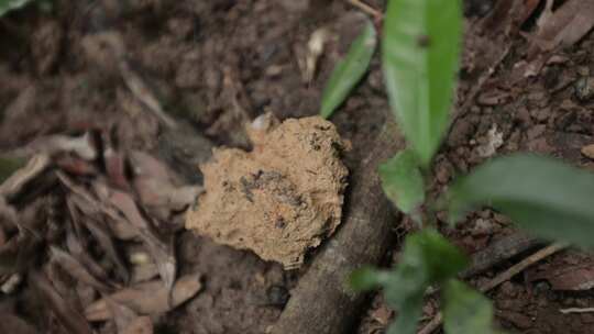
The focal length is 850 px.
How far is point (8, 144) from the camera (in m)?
0.50
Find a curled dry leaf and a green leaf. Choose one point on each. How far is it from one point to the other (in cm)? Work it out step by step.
Curled dry leaf: at (147, 298), depth ≈ 45.9 cm
Green leaf: at (349, 70), depth ≈ 46.5 cm
Difference across the image ≈ 16.4 cm
Depth difference = 46.5 - 45.9 = 0.6 cm
Distance = √(difference across the image² + depth difference²) = √(16.4² + 0.6²) = 16.4 cm
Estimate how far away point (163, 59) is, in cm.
52.0
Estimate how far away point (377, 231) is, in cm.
42.1
